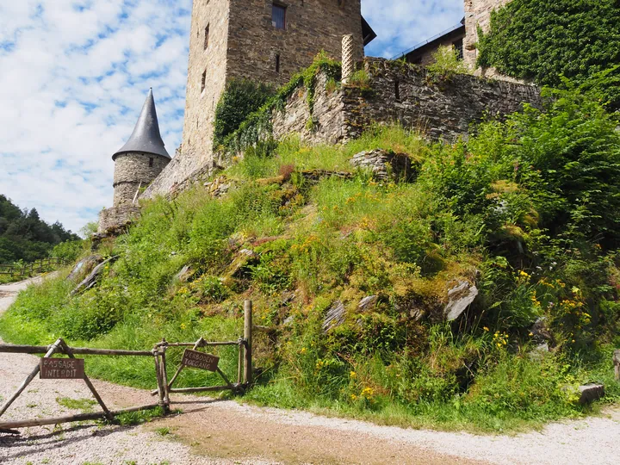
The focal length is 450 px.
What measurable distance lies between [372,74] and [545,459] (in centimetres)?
981

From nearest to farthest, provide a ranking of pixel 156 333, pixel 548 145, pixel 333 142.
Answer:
pixel 156 333 < pixel 548 145 < pixel 333 142

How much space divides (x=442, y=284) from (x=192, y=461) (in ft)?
12.2

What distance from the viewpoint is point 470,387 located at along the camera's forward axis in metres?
5.19

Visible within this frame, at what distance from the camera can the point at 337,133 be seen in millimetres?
11141

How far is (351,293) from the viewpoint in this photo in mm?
5898

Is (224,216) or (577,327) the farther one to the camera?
(224,216)

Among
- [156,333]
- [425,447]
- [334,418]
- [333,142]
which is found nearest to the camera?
[425,447]

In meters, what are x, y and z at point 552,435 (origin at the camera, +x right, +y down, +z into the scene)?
(2.38, 1.99, 4.43)

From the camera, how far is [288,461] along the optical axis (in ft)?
11.8

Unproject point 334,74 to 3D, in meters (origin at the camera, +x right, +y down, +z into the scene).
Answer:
(0.65, -4.15, 11.84)

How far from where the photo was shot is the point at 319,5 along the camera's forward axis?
67.5 ft

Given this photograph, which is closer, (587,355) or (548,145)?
(587,355)

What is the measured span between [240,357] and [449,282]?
284 cm

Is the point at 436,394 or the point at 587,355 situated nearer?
the point at 436,394

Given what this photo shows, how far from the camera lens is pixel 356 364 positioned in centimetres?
521

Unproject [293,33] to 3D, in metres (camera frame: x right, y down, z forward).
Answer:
(-0.73, -8.61, 19.45)

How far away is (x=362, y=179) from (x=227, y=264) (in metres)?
3.32

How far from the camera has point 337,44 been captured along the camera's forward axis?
20.6 m

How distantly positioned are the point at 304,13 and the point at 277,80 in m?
3.87

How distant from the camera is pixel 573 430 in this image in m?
4.59

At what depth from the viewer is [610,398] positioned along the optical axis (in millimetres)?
5461

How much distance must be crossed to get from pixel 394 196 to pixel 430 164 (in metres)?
0.98
